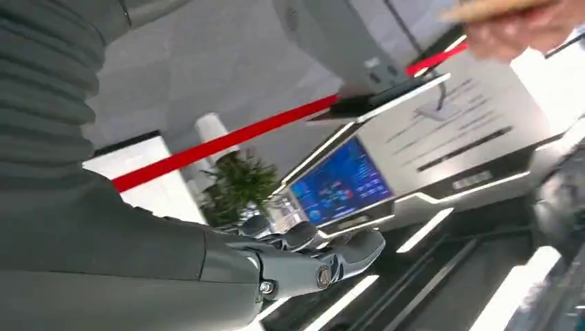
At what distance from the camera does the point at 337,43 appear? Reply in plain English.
Somewhere near 1114 millimetres.
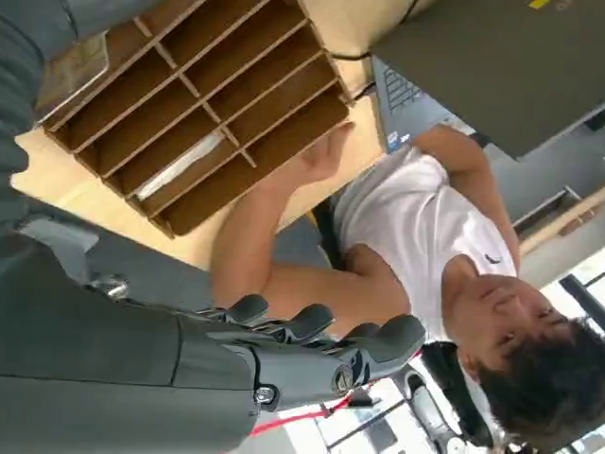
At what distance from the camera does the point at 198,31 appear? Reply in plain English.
Somewhere near 305 millimetres.
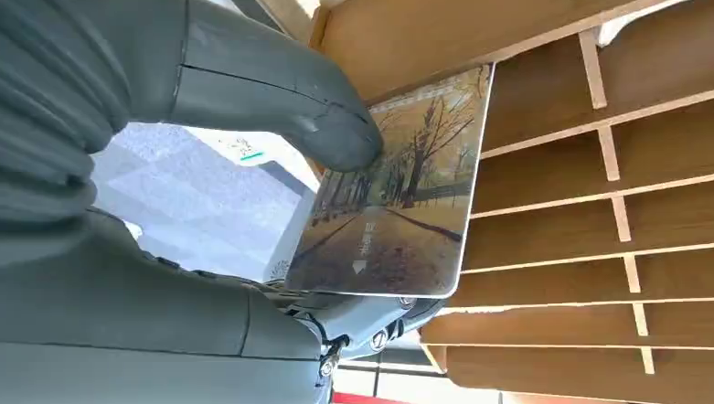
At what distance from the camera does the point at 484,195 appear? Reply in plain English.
Somewhere near 162 millimetres.
